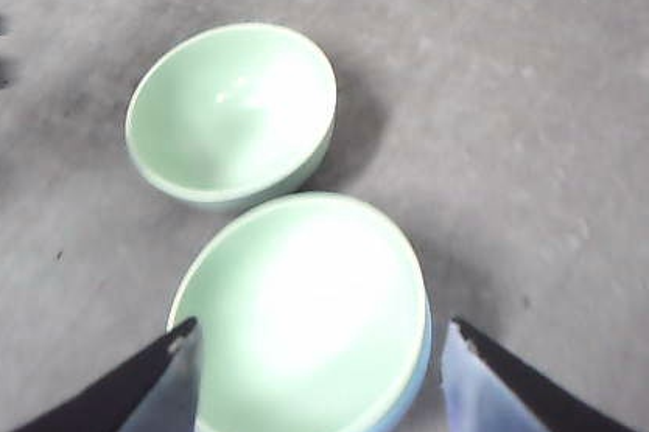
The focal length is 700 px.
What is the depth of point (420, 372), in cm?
34.2
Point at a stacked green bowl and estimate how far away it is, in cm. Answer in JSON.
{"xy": [307, 327], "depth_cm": 39.1}
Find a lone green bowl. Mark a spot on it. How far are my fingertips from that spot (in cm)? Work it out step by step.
Where the fingertips would meet: at (324, 334), depth ≈ 13.4 cm
Lone green bowl: at (232, 109), depth ≈ 49.7 cm
Ahead = object depth - fingertip depth = 49.7 - 13.4 = 36.3 cm
Right of the fingertips ≈ -6.6 cm
Down from the fingertips ≈ -9.0 cm
Total distance = √(ahead² + right² + down²) = √(36.3² + (-6.6)² + (-9.0)²) = 38.0 cm
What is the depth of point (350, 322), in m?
0.385
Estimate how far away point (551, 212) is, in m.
0.418
